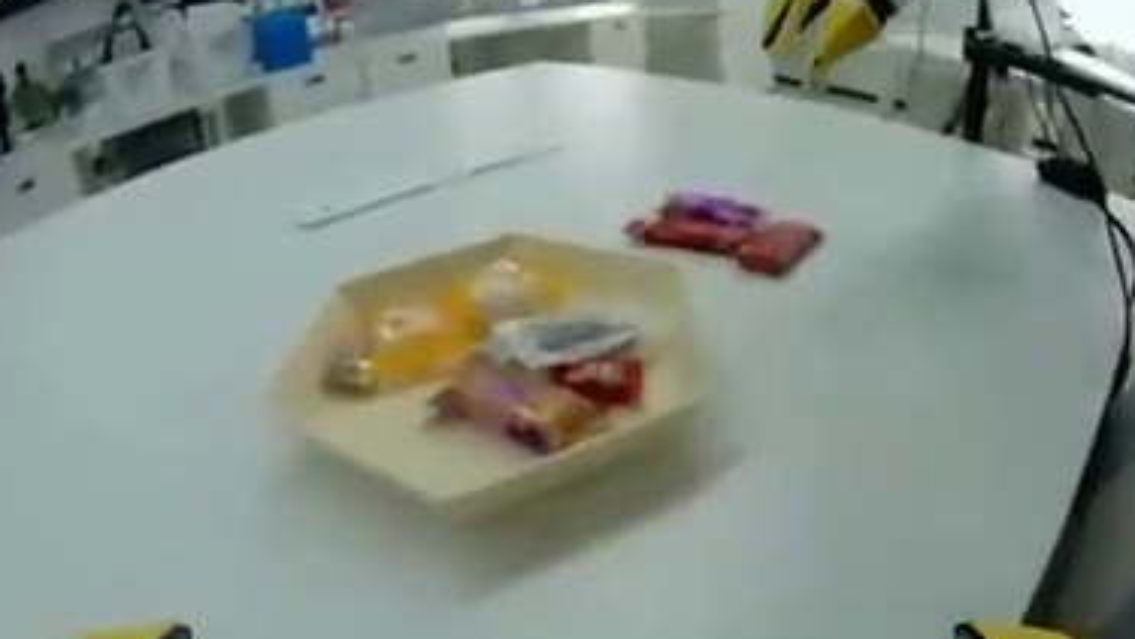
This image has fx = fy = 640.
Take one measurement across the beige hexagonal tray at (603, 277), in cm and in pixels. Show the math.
Physical size ~ 20.5 cm
Opposite edges: (301, 429), (691, 317)
Size in the image = sqrt((691 - 301)**2 + (429 - 317)**2) = 406 px
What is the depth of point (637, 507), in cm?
24.3
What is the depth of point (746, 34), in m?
3.915
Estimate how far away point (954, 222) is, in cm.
47.0
